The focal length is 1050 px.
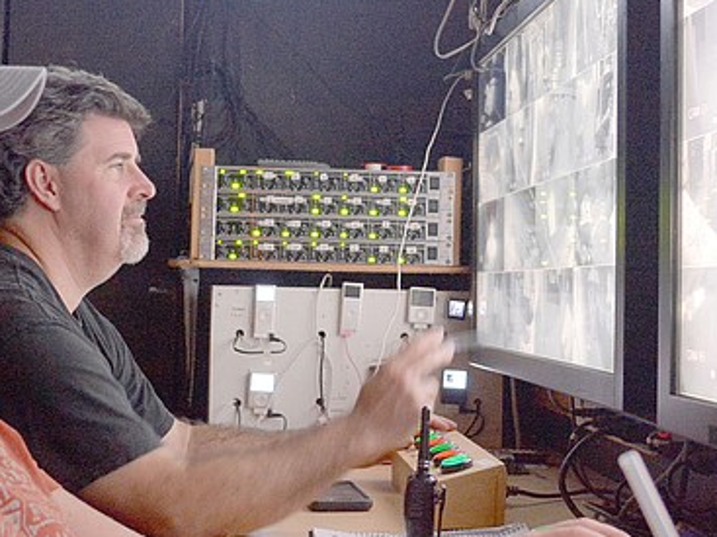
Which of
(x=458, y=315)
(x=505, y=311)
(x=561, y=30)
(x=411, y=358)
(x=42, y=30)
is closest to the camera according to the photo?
(x=411, y=358)

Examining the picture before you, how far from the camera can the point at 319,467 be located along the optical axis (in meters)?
1.54

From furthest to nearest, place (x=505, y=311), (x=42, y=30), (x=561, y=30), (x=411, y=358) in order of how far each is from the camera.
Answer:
(x=42, y=30)
(x=505, y=311)
(x=561, y=30)
(x=411, y=358)

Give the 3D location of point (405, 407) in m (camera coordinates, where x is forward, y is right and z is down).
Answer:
(1.47, 0.07, 0.19)

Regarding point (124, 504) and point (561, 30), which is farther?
point (561, 30)

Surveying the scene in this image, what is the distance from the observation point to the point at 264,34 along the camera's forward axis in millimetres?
3435

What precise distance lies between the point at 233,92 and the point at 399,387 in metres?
2.13

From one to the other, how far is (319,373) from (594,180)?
4.40 feet

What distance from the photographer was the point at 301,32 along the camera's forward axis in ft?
11.3

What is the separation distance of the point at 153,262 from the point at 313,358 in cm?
80

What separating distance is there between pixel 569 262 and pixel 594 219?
0.46 ft

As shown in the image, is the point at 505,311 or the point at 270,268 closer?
the point at 505,311

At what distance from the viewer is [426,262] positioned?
291 cm

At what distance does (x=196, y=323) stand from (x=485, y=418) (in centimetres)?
89

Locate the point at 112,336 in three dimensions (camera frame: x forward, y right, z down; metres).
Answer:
(2.21, -0.53, 0.15)

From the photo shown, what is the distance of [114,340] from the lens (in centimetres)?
220

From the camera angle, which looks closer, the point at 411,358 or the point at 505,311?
the point at 411,358

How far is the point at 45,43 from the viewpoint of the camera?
11.1 ft

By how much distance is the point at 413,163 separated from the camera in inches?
135

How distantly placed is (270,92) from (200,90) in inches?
8.9

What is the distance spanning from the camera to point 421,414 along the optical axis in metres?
1.57

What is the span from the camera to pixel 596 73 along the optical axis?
1.60 meters

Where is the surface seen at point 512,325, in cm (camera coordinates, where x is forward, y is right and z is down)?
(206, 30, 11)
